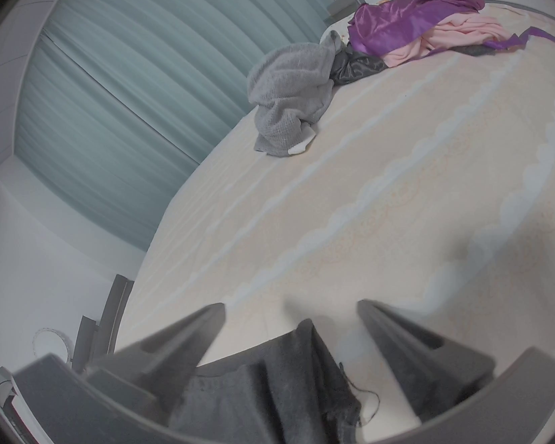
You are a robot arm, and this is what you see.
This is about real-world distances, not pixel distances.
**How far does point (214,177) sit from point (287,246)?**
Estimated: 42.1cm.

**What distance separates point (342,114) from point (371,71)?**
Around 12.2cm, point to point.

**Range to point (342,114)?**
I'd estimate 20.3cm.

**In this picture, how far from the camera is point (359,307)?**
Maybe 8.4cm.

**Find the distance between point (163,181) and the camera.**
The camera is 149.0cm from point (163,181).

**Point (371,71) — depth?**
It's 20.6cm away.

